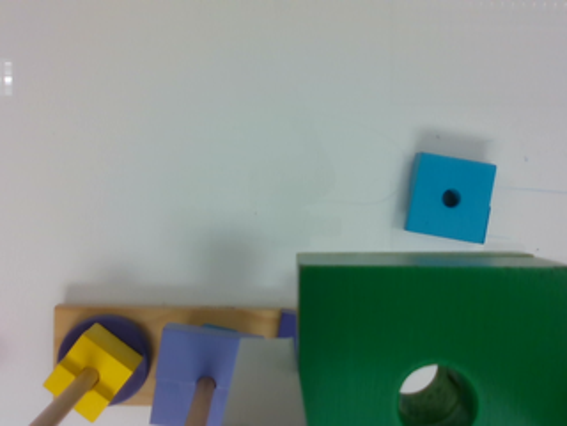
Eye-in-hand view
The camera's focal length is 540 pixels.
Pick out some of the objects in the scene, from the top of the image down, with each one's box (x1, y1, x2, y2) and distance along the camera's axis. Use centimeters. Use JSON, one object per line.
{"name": "blue block", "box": [406, 153, 496, 243], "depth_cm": 49.4}
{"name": "purple round disc", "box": [58, 314, 151, 405], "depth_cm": 46.6}
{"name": "yellow block", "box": [44, 323, 142, 422], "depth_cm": 43.5}
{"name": "blue block", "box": [151, 323, 259, 426], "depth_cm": 41.1}
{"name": "purple square block", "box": [156, 325, 239, 387], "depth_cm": 41.1}

